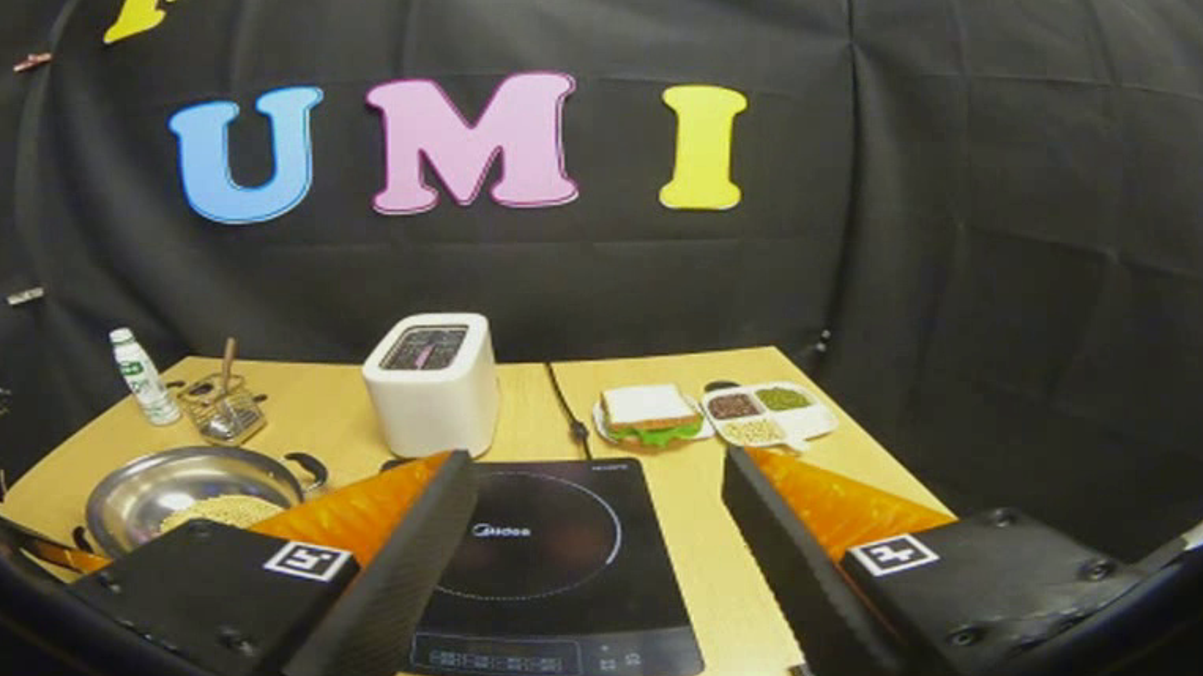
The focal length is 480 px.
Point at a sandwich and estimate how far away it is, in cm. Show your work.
Pixel: (651, 418)
Edges: (605, 420), (701, 413)
Apparent size = sqrt((701 - 605)^2 + (420 - 413)^2) = 96 px
Actual size: about 11.1 cm
Depth = focal length * actual size / apparent size = 480 * 11.1 / 96 = 55.5 cm
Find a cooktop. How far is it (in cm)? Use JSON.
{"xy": [554, 612], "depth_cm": 25.7}
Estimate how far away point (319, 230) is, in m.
0.737
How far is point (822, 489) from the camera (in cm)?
10.4
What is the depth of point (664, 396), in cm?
57.5
